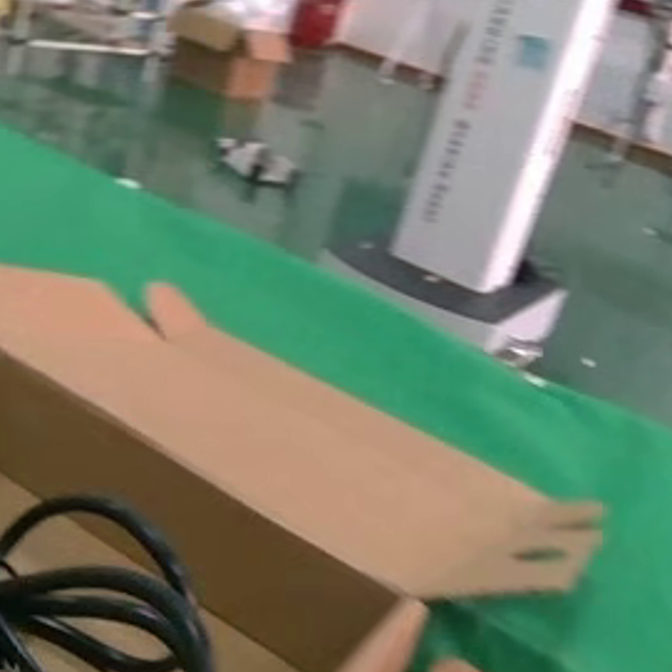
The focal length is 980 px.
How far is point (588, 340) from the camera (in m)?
3.249
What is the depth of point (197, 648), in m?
0.264
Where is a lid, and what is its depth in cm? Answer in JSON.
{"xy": [437, 524], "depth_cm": 43.5}
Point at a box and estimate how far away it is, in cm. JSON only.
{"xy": [226, 58], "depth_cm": 537.9}
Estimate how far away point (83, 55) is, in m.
5.299
